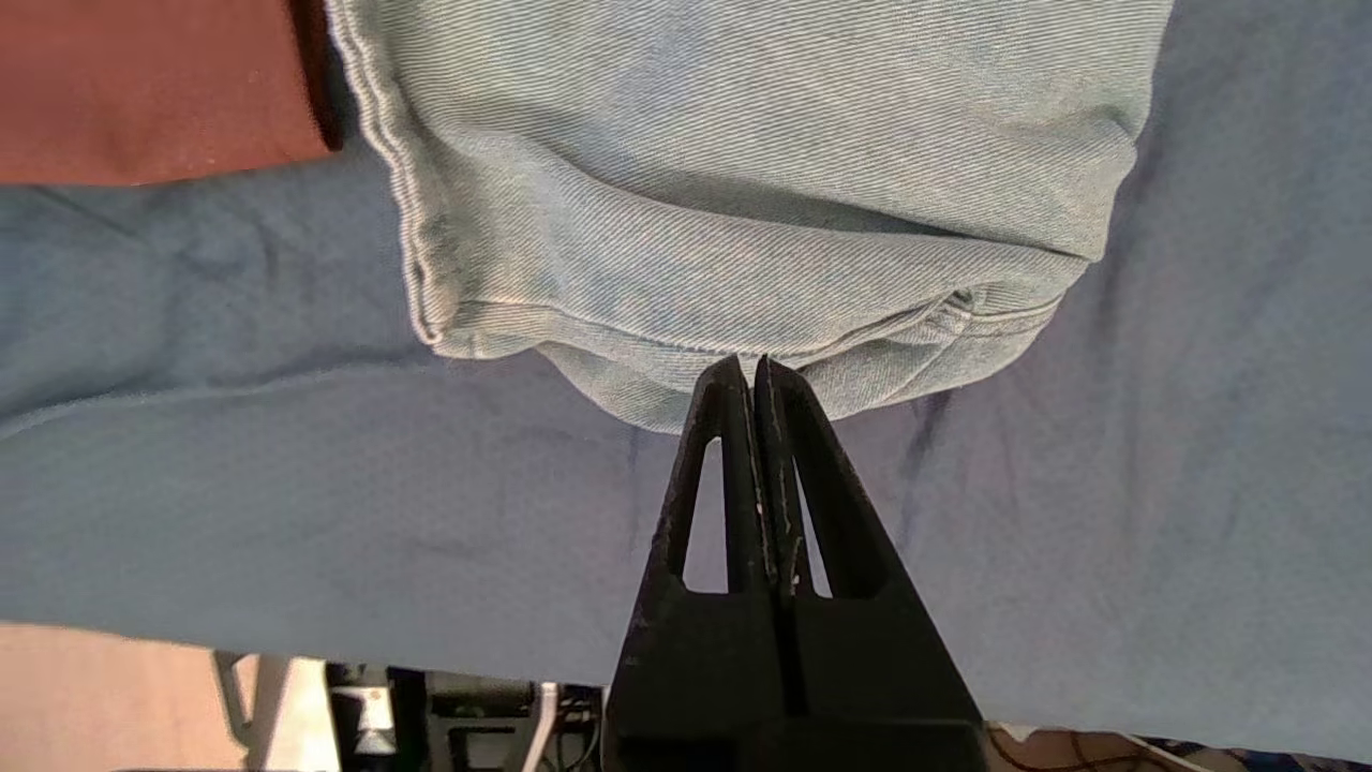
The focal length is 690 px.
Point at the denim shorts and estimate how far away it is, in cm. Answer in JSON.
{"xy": [750, 160], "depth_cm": 19.5}
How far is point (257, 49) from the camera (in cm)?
22.7
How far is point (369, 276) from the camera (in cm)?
27.7
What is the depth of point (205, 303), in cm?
27.9
